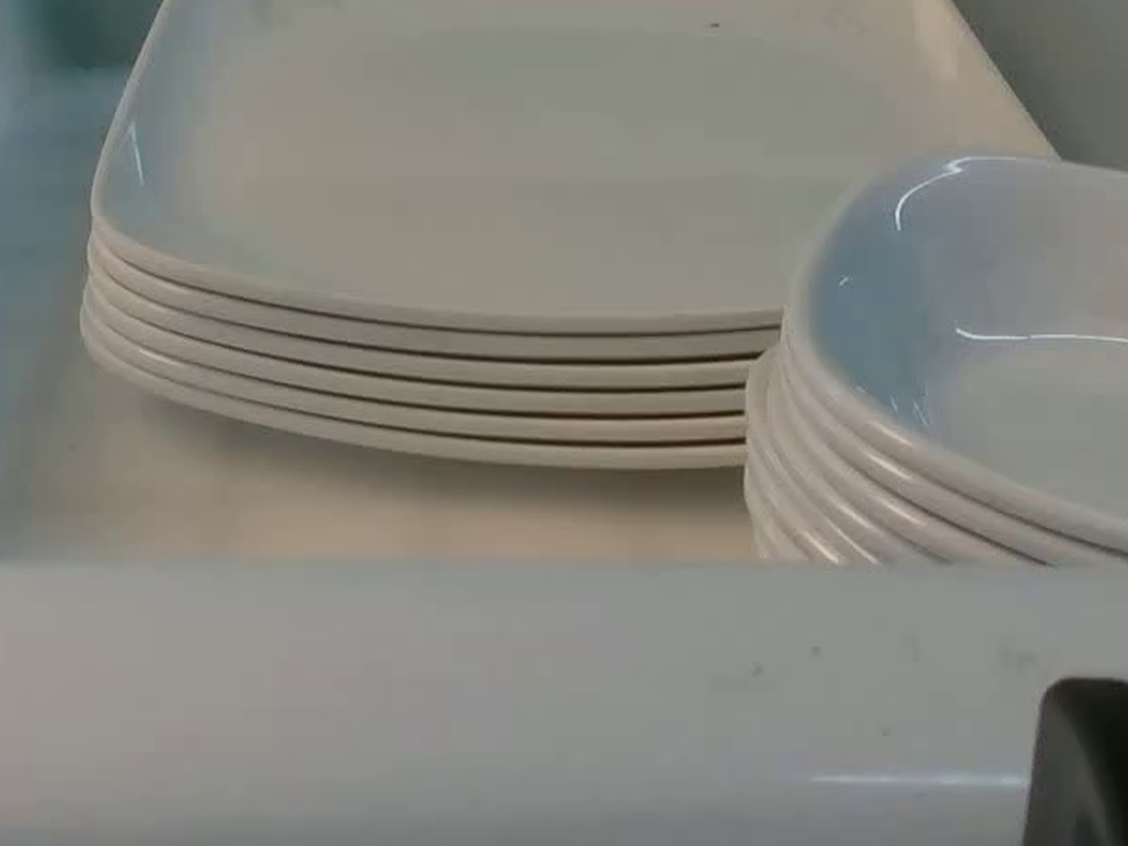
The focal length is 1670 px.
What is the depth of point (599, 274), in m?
0.405
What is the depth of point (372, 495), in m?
0.388
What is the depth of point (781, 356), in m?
0.279
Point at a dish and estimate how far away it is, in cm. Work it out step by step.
Location: (461, 132)
Endpoints: (110, 129), (1038, 132)
Apparent size = √((1038 - 110)² + (132 - 129)²) = 928 px
Actual size ≈ 23.2 cm
Depth = focal length · actual size / apparent size = 1670 · 23.2 / 928 = 41.8 cm
